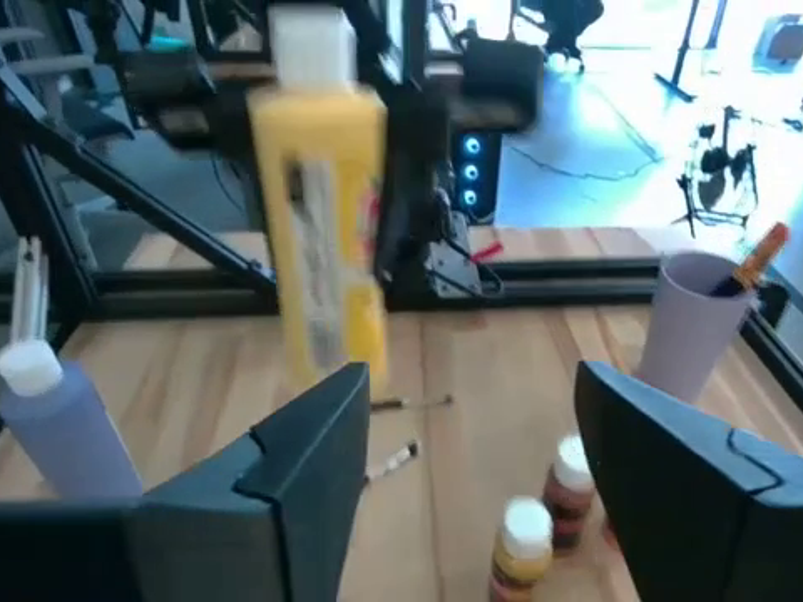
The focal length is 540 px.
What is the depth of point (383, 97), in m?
0.23
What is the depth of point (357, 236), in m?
0.21
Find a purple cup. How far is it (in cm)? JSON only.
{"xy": [695, 323], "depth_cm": 44.6}
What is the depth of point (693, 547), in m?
0.07
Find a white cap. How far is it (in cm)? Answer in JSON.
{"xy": [25, 360], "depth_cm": 31.4}
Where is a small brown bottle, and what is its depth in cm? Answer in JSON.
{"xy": [567, 485], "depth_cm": 34.4}
